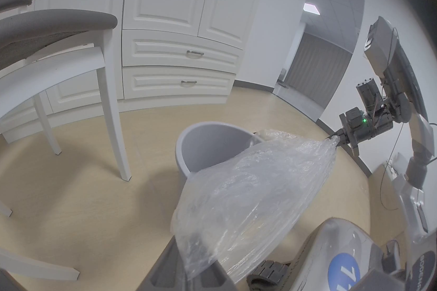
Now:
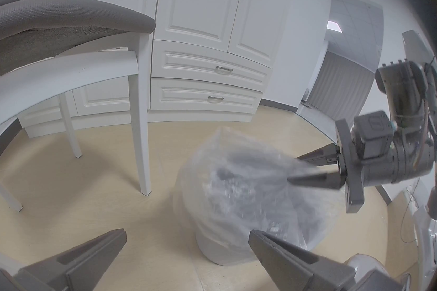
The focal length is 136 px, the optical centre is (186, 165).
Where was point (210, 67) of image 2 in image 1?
[181, 52]
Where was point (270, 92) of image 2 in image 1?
[244, 73]
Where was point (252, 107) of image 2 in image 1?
[226, 89]
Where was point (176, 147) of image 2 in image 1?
[153, 133]
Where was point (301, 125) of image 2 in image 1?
[277, 104]
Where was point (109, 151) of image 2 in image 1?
[87, 144]
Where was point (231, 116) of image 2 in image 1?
[206, 99]
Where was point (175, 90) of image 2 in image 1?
[147, 77]
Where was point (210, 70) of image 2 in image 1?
[181, 55]
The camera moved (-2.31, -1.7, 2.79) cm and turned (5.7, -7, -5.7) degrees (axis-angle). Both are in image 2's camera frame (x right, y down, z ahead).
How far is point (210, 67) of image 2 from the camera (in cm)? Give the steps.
In image 1: (181, 52)
Lens distortion: too large to triangulate
Depth by eye ≈ 63.1 cm
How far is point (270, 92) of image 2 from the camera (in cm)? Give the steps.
In image 1: (244, 73)
Lens distortion: too large to triangulate
Depth by eye ≈ 149.0 cm
